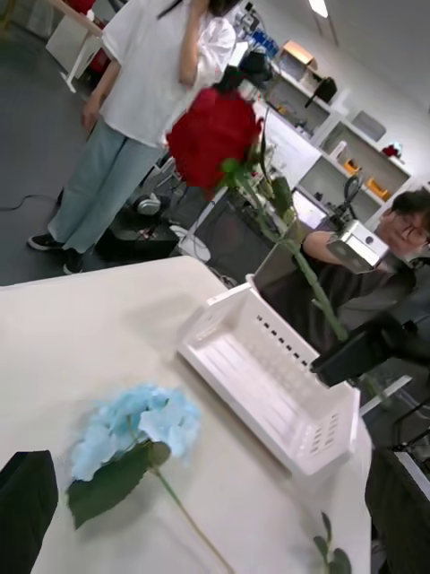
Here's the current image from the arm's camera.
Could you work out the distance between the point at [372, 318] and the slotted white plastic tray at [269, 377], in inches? 22.1 in
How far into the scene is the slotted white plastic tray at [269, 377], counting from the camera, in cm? 82.5 cm
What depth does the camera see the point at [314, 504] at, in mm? 611 mm
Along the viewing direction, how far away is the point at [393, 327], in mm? 269 mm
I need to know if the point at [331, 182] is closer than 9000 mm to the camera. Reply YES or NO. YES
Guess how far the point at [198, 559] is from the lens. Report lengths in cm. 41.6 cm
